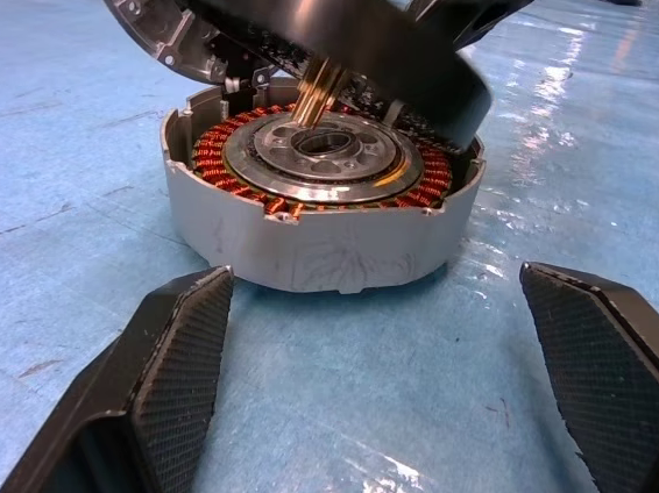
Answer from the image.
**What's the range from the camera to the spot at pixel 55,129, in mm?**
approx. 192 mm

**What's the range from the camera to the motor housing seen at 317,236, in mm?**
approx. 104 mm

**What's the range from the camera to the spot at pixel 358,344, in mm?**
approx. 113 mm

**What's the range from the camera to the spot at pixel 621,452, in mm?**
approx. 68 mm

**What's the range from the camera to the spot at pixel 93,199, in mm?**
approx. 153 mm

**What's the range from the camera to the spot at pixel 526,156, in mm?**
approx. 208 mm

